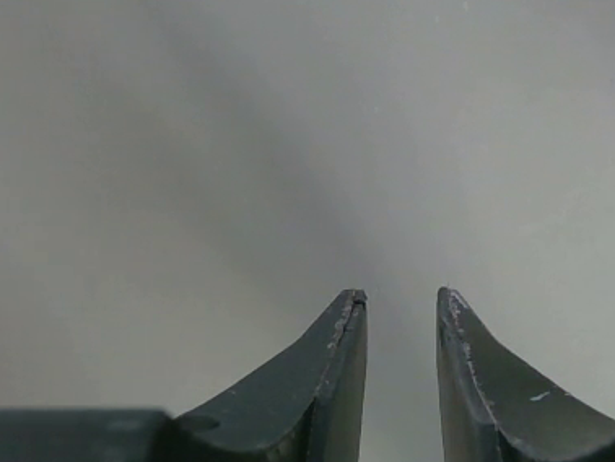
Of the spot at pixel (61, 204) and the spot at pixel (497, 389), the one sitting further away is the spot at pixel (61, 204).
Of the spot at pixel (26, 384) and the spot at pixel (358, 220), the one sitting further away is the spot at pixel (26, 384).
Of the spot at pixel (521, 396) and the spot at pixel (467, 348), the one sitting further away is the spot at pixel (467, 348).
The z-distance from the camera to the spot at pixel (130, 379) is 38.2 cm.
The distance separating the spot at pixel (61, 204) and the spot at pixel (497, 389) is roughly 32.7 cm.
